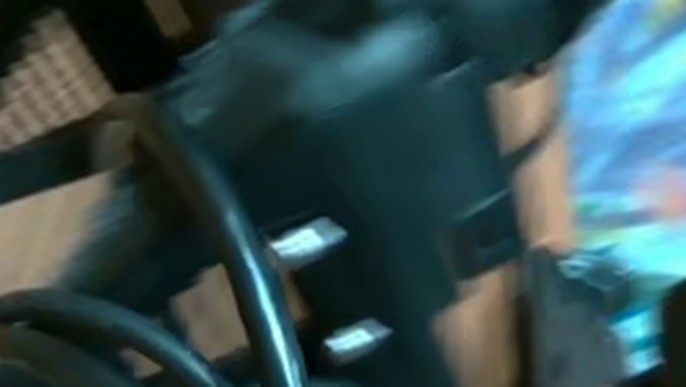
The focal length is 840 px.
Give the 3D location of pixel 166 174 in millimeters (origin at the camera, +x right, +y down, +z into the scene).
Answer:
(-22, -2, 104)

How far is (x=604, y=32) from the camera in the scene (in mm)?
915

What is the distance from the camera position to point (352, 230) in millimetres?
112

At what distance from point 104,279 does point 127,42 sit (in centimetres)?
10.2

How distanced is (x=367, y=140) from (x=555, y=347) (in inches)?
15.14

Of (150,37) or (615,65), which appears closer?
(150,37)

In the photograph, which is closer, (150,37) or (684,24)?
(150,37)

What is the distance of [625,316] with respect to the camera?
20.22 inches

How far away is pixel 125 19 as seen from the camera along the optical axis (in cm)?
19.5

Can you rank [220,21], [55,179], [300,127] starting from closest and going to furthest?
1. [300,127]
2. [220,21]
3. [55,179]

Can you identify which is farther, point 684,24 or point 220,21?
point 684,24

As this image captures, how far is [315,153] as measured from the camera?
10.3 centimetres

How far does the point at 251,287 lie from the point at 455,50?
0.157ft

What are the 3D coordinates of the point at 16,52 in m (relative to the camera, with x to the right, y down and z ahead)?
(-0.072, -0.031, 0.186)

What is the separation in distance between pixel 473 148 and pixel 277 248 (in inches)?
1.34

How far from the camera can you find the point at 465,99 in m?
0.121

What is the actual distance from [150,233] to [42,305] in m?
0.017

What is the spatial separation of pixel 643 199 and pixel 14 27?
0.977 meters

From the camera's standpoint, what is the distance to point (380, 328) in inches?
4.78

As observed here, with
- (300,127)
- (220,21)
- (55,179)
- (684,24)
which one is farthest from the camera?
(684,24)

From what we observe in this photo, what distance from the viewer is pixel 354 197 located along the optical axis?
10.8 cm

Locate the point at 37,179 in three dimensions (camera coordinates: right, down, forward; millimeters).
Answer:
(-73, -3, 197)

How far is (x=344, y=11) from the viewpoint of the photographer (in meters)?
0.110
